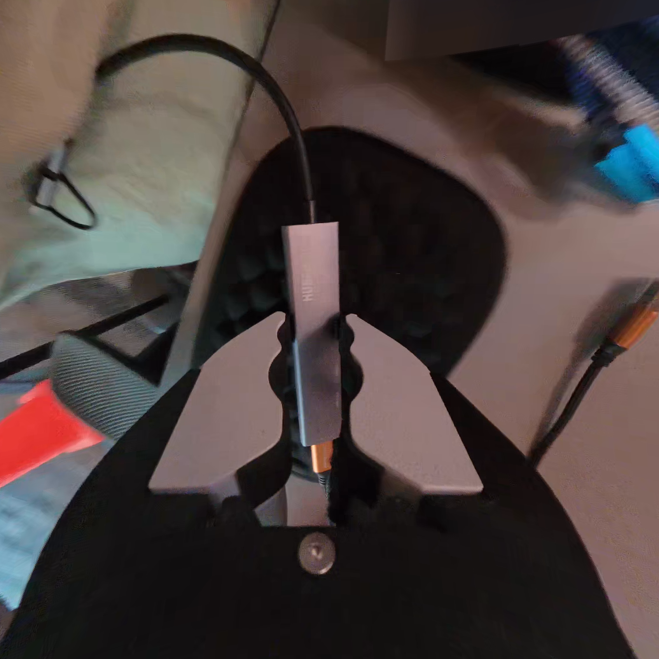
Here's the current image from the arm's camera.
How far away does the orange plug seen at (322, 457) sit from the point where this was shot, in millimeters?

155

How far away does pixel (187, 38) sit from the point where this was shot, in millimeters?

107

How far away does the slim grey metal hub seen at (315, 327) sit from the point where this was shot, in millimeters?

134

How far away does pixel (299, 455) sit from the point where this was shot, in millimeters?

183

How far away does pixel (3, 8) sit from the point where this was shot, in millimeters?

88

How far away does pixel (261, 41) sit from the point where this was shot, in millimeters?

131

